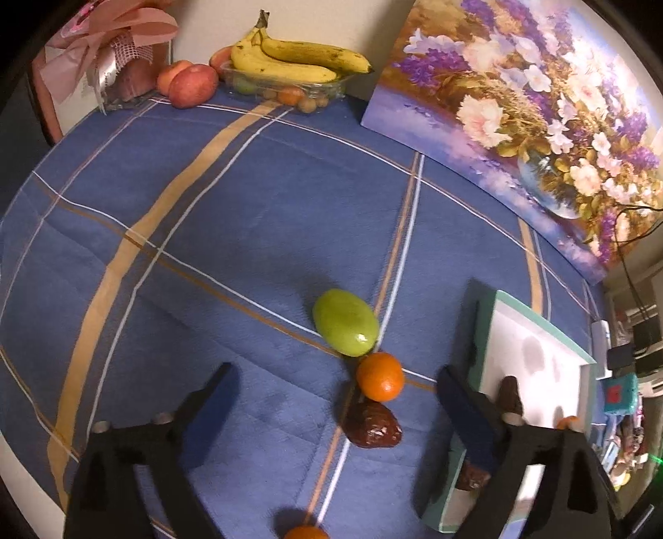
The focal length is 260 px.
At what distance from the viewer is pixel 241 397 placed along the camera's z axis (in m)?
0.159

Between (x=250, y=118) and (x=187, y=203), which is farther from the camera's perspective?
(x=250, y=118)

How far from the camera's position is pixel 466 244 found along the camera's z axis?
0.260m

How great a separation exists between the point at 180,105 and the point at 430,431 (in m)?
0.494

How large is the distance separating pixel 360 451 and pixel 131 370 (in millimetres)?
185

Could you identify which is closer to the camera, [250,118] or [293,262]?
[293,262]

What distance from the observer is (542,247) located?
319mm

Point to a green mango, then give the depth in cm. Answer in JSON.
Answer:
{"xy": [345, 328], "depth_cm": 16.5}

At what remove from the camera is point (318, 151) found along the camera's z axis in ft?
0.854

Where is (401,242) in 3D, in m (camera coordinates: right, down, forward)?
(0.064, -0.048, 0.237)

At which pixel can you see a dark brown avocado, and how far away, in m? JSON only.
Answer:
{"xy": [374, 425], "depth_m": 0.149}

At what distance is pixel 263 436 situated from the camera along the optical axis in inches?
5.99

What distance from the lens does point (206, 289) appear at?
0.179 metres

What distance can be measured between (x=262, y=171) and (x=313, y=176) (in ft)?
0.175

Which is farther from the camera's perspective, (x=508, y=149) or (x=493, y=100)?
(x=508, y=149)

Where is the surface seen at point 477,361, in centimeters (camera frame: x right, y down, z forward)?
(12.5, 6.1, 19.3)

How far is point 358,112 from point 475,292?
0.310 meters

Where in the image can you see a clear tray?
(263, 88)

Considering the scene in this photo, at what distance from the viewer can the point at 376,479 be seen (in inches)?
6.17

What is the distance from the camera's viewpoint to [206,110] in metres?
0.257
